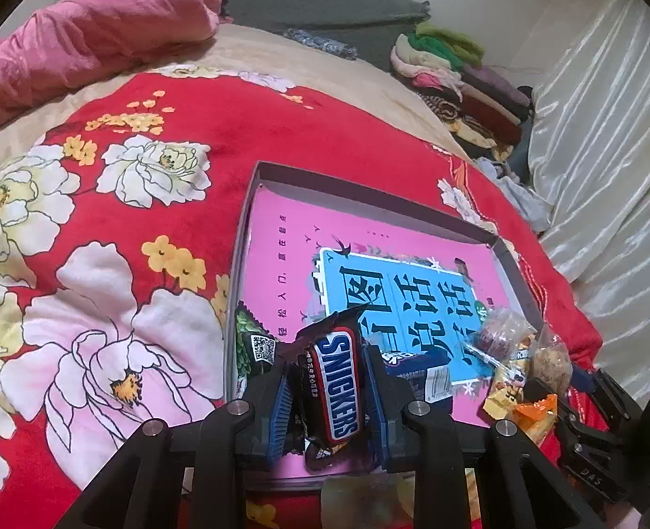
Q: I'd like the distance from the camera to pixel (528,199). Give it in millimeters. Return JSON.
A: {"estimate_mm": 1184}
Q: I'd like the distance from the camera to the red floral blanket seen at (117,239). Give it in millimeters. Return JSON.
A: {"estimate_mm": 139}
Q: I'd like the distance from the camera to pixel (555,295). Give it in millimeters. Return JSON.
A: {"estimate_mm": 331}
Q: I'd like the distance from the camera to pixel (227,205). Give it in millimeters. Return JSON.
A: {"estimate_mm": 217}
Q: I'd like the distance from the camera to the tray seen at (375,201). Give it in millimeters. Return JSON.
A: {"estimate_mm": 272}
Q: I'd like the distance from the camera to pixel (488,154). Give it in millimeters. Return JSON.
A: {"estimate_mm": 1457}
